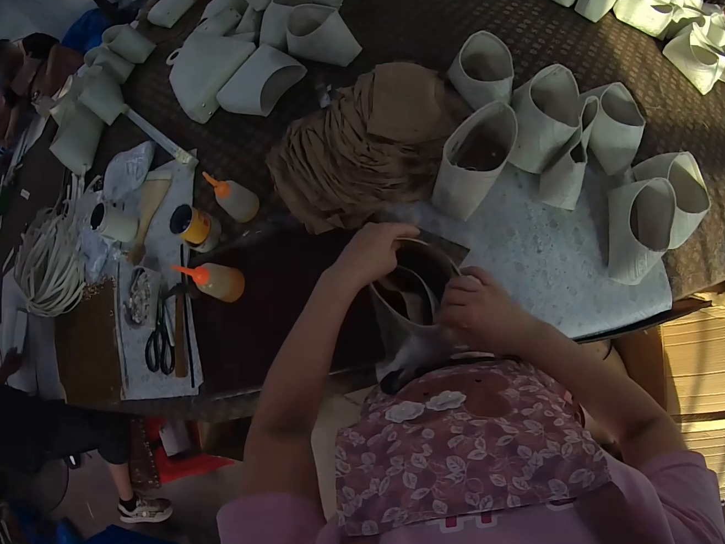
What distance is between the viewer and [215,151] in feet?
2.513

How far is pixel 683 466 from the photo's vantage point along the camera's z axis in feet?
0.565

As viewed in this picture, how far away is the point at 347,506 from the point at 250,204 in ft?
2.031

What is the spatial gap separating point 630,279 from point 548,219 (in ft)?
0.676

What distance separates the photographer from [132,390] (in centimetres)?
71.1

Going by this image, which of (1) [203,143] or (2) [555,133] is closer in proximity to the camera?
(2) [555,133]

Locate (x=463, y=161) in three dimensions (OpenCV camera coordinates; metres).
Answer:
(0.194, -0.221, 0.627)

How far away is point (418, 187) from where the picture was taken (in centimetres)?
61.7

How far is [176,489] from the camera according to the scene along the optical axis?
119.7cm

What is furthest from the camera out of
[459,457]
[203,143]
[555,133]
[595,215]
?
[203,143]

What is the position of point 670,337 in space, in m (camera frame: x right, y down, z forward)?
(0.910, 0.184, 0.687)

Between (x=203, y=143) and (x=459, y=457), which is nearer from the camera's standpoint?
(x=459, y=457)

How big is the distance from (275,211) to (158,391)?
51.8 centimetres

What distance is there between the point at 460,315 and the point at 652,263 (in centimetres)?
37.7

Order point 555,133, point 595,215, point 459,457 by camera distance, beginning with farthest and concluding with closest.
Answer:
point 595,215 → point 555,133 → point 459,457

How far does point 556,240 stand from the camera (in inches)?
23.20

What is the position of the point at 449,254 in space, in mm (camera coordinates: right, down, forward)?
(162, -34, 620)

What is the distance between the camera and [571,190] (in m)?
0.504

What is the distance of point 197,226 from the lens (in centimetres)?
63.9

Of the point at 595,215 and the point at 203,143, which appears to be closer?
the point at 595,215

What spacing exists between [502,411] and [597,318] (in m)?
0.442

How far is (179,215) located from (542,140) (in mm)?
700

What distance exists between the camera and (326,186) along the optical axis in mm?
603
